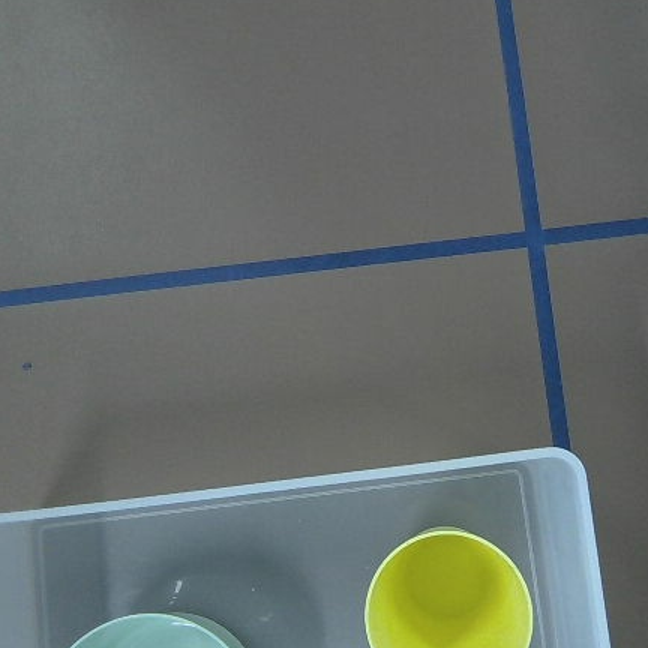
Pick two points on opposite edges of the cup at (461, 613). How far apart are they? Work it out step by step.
Real size ~ 8.1 cm
Endpoints: (365, 613), (531, 613)
Size in the image = 531 - 365 = 166 px
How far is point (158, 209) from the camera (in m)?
0.438
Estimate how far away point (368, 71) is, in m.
0.441
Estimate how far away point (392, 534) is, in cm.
40.9
